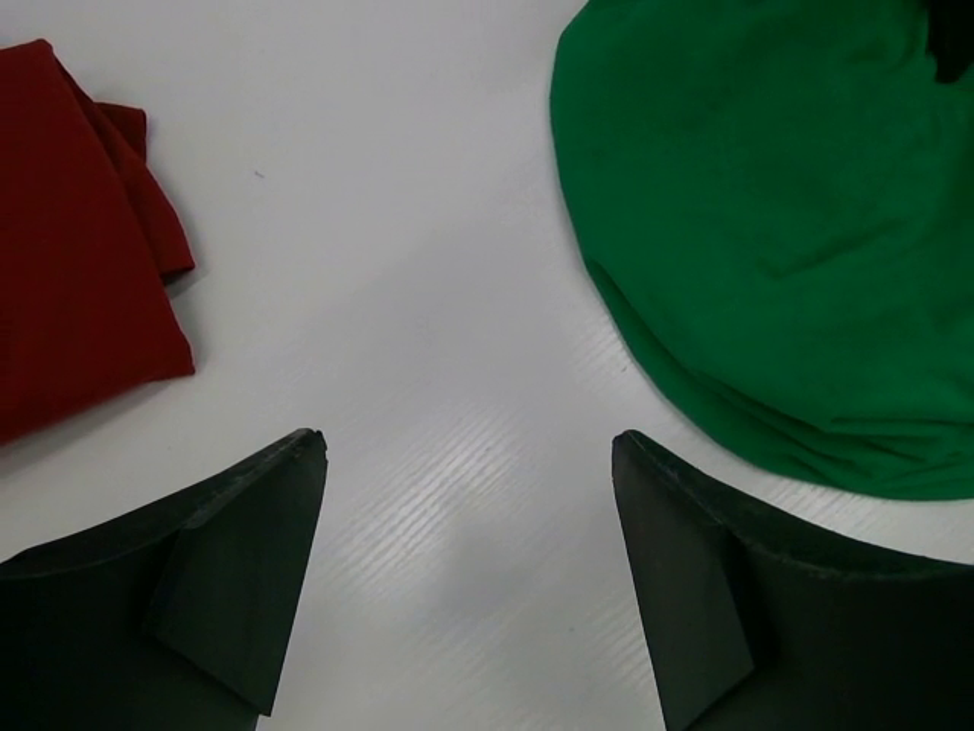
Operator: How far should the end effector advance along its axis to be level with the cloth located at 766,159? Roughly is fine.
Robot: 19 cm
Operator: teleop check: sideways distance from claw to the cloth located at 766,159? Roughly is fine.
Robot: Right by 15 cm
